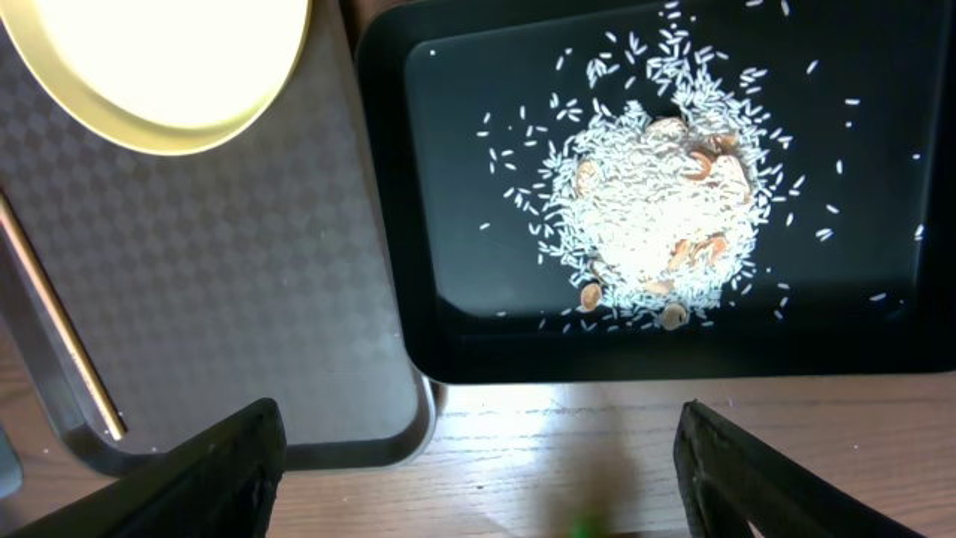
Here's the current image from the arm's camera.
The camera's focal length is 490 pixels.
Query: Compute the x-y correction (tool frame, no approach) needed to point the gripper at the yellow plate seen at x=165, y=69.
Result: Left by 181 mm; up by 59 mm
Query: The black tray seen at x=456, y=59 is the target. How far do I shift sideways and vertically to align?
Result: Left by 10 mm; up by 65 mm
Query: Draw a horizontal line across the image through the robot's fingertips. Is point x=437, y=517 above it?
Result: No
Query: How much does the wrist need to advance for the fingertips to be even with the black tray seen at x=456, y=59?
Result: 199 mm
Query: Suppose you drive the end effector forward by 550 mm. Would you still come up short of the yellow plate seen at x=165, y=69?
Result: No
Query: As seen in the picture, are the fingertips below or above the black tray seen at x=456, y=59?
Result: Below
